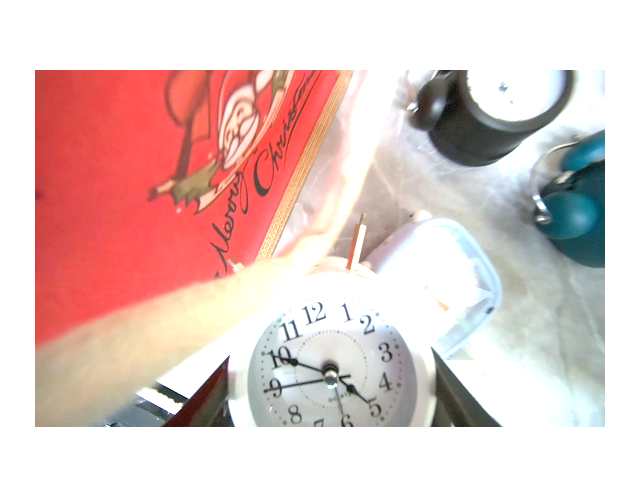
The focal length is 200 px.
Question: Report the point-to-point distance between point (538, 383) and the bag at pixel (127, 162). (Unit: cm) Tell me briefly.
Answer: About 33.2 centimeters, straight-line.

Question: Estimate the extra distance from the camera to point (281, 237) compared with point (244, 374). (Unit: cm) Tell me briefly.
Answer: About 12.3 centimeters.

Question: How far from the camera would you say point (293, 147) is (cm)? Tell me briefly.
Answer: I'd estimate 18.7 centimeters.

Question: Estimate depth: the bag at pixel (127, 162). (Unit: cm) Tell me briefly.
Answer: It's about 7.2 centimeters away.

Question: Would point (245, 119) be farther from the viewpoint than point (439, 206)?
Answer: No

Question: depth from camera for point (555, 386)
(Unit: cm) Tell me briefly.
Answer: About 18.6 centimeters from the camera.

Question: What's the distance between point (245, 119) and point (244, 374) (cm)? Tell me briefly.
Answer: My estimate is 11.7 centimeters.

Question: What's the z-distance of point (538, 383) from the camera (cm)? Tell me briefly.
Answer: I'd say 18.6 centimeters.

